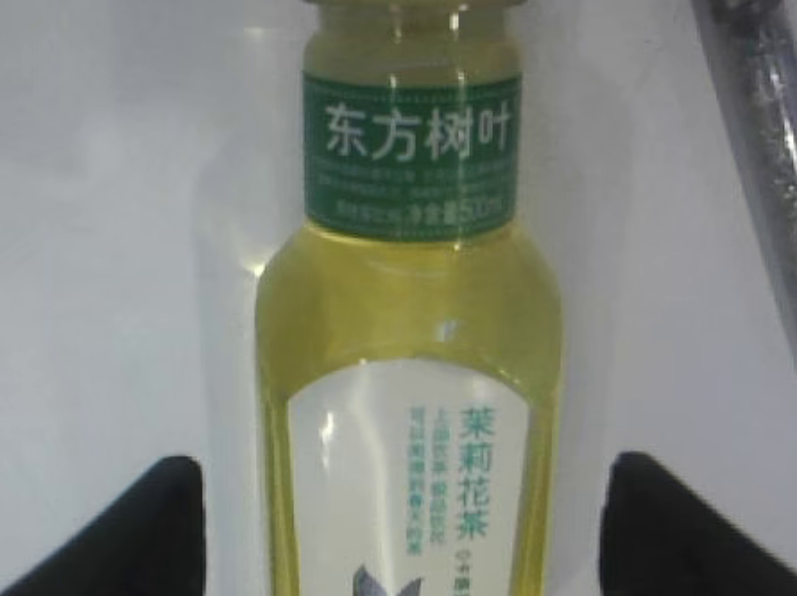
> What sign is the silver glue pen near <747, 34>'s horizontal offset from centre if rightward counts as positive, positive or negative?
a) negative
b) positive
b
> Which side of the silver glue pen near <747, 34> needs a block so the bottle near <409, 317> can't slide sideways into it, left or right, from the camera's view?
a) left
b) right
a
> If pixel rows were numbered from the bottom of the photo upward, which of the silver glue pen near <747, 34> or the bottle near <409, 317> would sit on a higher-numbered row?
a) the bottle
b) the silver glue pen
b
